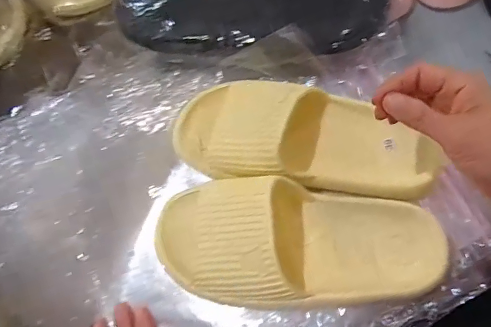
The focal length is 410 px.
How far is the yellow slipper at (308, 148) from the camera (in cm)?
38.8
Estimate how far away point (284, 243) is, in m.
0.32
